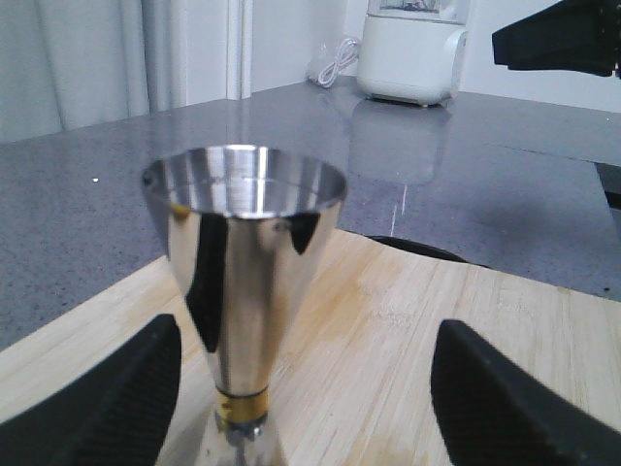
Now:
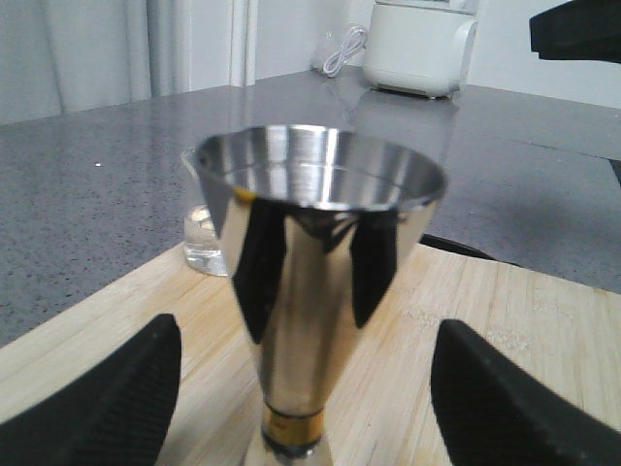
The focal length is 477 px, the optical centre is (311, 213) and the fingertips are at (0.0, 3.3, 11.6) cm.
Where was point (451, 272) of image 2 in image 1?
[422, 274]
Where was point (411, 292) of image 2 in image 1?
[383, 294]
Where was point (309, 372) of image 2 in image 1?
[250, 357]
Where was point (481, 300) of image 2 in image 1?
[448, 300]
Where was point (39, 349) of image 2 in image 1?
[32, 353]
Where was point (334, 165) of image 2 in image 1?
[265, 178]
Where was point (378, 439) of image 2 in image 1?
[339, 427]
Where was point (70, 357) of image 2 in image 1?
[61, 360]
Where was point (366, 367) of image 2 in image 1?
[333, 363]
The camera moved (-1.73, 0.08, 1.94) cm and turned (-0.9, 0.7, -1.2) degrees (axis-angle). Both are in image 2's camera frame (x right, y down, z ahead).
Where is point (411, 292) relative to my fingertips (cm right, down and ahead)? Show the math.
Match in image 1: (383, 294)
Lens distortion: small
Corrected for the turn = (383, 294) rotated by (0.9, -0.7, 1.2) degrees = (375, 288)
Parallax in x = 375 - 411 = -36 px
Pixels from centre = 375 - 311 = 64 px
Depth = (focal length × move right - pixels from centre × move ahead) / parallax = (477 × (-1.73) - 64 × 1.94) / (-36) = (-825.21 - 124.16) / (-36) = -949.37 / (-36) = 26.4 cm
Right of the camera = (x - centre x) × depth / focal length = (411 - 311) × 26.4 / 477 = 5.5 cm
Down from the camera = (y - centre y) × depth / focal length = (292 - 213) × 26.4 / 477 = 4.4 cm
From the fingertips = (right, down, depth) - fingertips = (5.5, 4.4, 26.4) - (0.0, 3.3, 11.6) = (5.5, 1.1, 14.8) cm
Between the fingers? no
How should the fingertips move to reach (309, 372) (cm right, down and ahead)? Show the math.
Match in image 1: (250, 357)
Lens distortion: small
Corrected for the turn = (250, 357) rotated by (0.9, -0.7, 1.2) degrees = (241, 348)
Parallax in x = 241 - 309 = -68 px
Pixels from centre = 241 - 311 = -70 px
Depth = (focal length × move right - pixels from centre × move ahead) / parallax = (477 × (-1.73) - (-70) × 1.94) / (-68) = (-825.21 - (-135.8)) / (-68) = -689.41 / (-68) = 10.1 cm
Right of the camera = (x - centre x) × depth / focal length = (309 - 311) × 10.1 / 477 = 0.0 cm
Down from the camera = (y - centre y) × depth / focal length = (372 - 213) × 10.1 / 477 = 3.4 cm
From the fingertips = (right, down, depth) - fingertips = (0.0, 3.4, 10.1) - (0.0, 3.3, 11.6) = (0.0, 0.1, -1.5) cm
Between the fingers? yes
